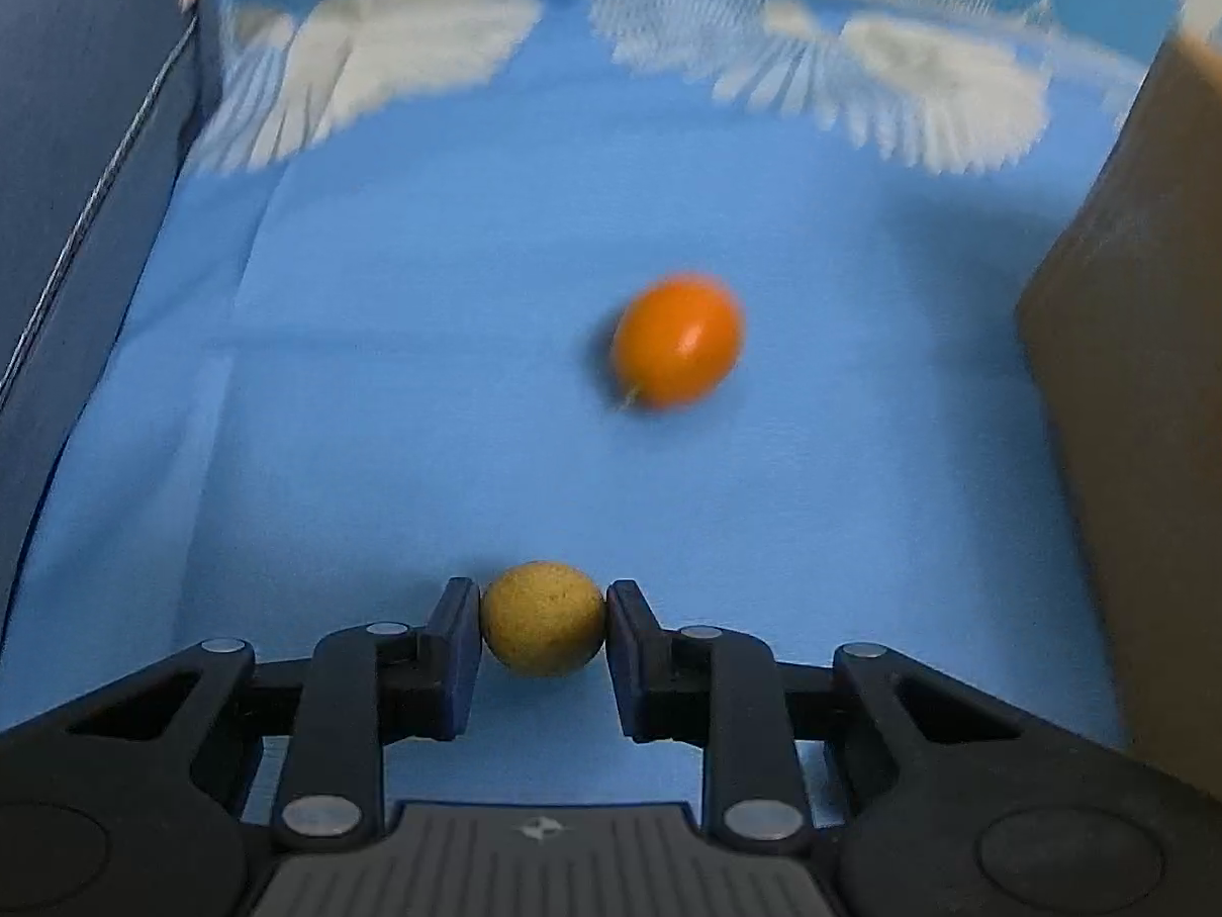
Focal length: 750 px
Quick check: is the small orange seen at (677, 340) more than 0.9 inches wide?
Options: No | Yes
Yes
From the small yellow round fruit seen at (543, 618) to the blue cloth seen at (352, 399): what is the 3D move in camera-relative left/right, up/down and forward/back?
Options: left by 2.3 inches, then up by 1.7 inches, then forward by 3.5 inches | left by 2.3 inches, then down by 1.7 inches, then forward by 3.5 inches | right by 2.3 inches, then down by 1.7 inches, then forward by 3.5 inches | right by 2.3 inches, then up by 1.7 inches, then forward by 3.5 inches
left by 2.3 inches, then up by 1.7 inches, then forward by 3.5 inches
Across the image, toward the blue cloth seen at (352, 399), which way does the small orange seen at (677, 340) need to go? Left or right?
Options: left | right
left
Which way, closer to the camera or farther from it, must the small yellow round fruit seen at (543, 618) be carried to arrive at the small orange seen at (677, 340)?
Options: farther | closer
farther
